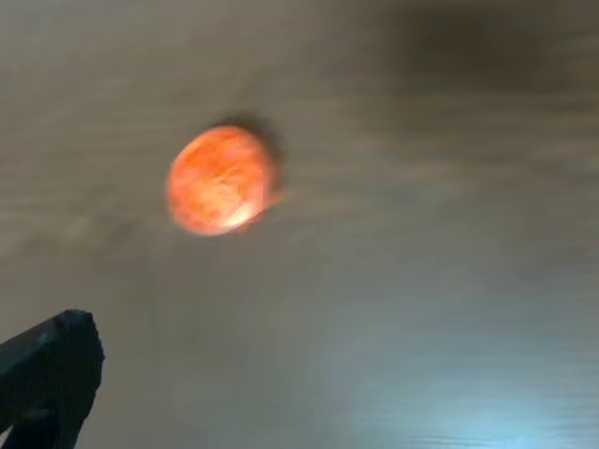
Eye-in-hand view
[request] How far away from the fingertips is the orange disc at pixel column 218, row 185, in inches? A rough figure will do. Don't use digits.
[reply] eight inches
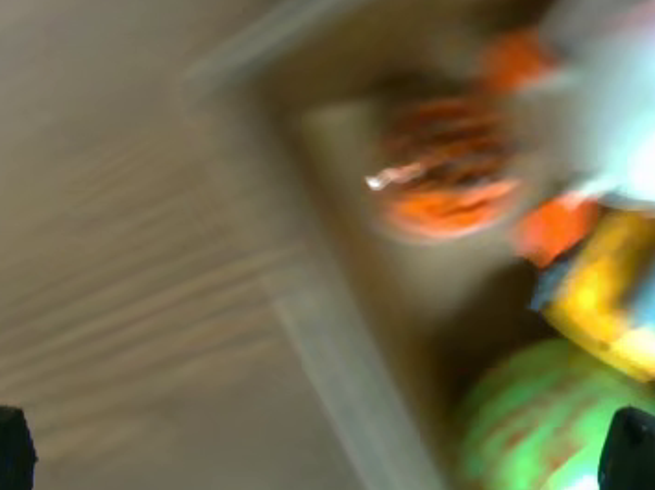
[request] How far away from the fingertips is the container at pixel column 406, row 313, in inches? A rough figure will do. Don't use digits.
[reply] seven inches
